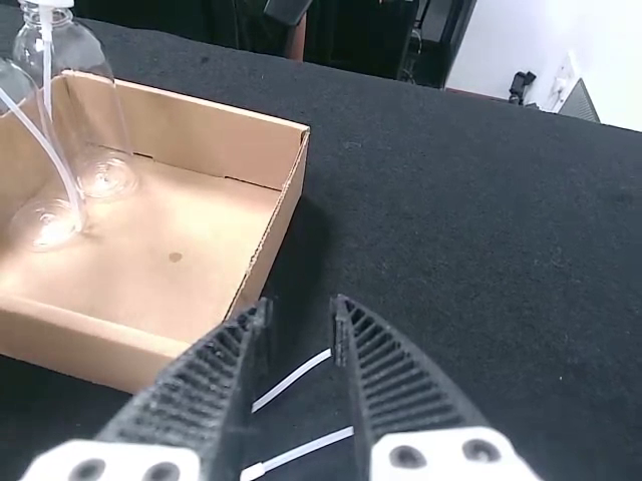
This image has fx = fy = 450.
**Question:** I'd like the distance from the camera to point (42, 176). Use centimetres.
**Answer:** 31.6 cm.

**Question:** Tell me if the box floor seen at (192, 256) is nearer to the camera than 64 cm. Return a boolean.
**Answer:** True

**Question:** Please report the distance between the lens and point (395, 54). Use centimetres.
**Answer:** 164.4 cm.

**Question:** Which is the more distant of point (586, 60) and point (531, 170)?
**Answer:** Point (586, 60).

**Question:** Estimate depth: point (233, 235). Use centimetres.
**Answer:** 31.2 cm.

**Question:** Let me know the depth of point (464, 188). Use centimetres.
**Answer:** 37.6 cm.

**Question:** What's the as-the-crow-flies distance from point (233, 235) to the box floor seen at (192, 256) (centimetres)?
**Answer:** 3.1 cm.

